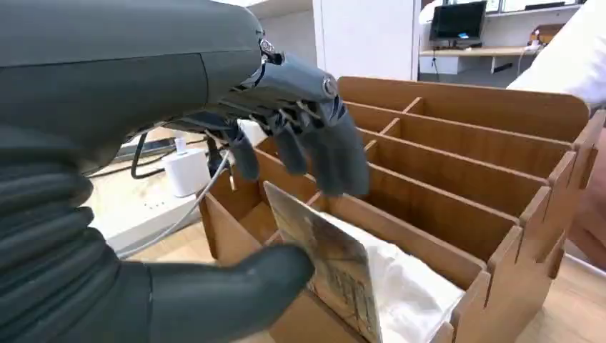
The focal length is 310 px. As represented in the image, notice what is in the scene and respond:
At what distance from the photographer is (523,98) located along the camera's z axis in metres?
0.17

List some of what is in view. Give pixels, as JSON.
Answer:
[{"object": "card", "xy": [329, 268]}]

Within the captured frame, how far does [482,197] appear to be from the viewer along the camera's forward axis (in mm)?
158

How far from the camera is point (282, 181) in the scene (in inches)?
9.46

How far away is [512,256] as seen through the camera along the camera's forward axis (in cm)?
12.2

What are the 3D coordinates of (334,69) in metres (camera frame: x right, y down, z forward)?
(0.035, -0.134, 0.398)

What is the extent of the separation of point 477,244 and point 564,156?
0.180 feet

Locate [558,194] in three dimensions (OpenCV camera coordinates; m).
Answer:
(0.114, 0.010, 0.137)

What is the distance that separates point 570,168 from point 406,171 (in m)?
0.08

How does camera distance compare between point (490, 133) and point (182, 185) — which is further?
point (182, 185)

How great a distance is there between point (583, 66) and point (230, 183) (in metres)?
0.51

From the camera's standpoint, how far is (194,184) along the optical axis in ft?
1.08

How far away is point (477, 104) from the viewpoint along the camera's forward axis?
19.1 cm

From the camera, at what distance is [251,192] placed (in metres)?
0.27

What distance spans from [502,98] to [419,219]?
89 mm

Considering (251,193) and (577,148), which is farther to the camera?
(251,193)

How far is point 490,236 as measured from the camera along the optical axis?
13.6cm
